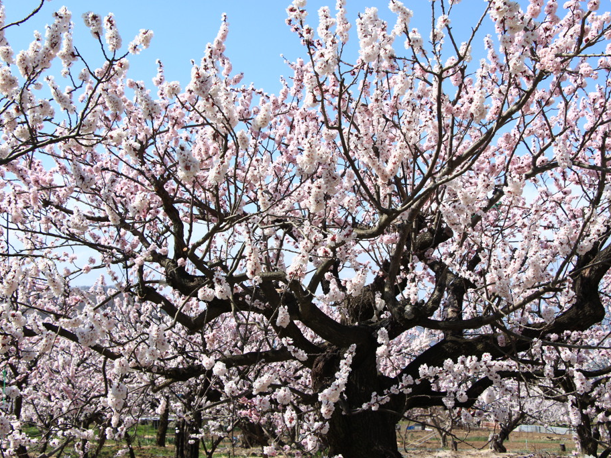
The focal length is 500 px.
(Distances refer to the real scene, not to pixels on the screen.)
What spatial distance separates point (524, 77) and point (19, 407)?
769 centimetres

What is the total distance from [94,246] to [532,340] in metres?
4.02

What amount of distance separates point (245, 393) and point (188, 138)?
119 inches

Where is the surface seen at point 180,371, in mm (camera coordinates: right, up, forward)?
(-1401, -1597, 5665)

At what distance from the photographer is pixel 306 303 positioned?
4652 mm

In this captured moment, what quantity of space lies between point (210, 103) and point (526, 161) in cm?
362

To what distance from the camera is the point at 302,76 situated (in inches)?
245

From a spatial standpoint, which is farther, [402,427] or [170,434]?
[402,427]

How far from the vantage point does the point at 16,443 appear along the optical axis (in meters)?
4.92

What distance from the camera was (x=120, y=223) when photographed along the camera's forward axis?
426 centimetres

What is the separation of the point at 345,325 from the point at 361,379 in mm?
700

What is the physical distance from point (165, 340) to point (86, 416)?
22.4ft

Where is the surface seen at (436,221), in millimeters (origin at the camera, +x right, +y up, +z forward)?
(1314, 74, 5051)

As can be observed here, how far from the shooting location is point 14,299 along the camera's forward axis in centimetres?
443

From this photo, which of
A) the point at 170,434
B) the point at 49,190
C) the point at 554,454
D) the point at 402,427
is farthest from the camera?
the point at 402,427

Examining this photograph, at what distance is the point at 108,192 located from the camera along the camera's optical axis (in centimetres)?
408

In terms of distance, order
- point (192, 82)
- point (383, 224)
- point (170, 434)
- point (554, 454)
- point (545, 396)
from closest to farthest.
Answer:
point (192, 82), point (383, 224), point (545, 396), point (554, 454), point (170, 434)

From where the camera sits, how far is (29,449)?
589 cm

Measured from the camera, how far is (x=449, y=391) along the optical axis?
230 inches

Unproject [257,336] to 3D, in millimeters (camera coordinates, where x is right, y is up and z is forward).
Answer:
(-745, -1667, 7778)

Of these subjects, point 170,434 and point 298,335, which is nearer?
point 298,335

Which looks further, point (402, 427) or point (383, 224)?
point (402, 427)

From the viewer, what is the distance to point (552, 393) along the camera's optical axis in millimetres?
6528
